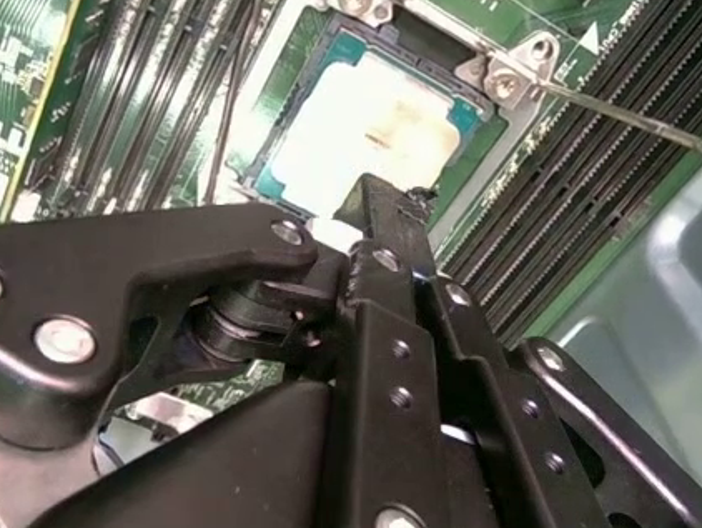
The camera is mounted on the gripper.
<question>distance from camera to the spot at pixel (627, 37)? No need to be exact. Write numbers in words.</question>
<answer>Eighteen centimetres.</answer>
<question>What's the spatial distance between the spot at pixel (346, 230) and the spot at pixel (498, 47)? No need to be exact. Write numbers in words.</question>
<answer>Seven centimetres.</answer>
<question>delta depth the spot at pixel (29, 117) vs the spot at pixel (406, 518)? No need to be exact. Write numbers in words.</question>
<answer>Twelve centimetres.</answer>
